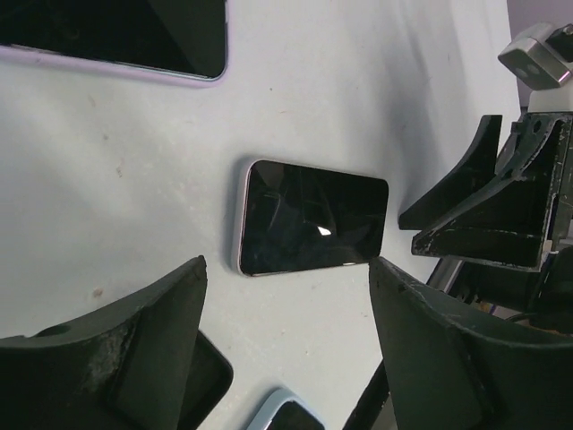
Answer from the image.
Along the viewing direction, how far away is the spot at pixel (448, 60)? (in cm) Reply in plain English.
About 34.4 cm.
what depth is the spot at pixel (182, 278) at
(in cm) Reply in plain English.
11.6 cm, roughly.
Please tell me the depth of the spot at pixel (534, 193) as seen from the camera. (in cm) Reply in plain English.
Maybe 22.5 cm.
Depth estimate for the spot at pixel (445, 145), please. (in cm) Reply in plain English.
That's 36.2 cm.
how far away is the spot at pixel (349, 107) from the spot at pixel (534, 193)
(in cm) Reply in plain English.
Best guess: 13.6 cm.
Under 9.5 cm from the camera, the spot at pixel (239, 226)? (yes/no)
No
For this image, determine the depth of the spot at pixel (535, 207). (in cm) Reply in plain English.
Its depth is about 22.6 cm.
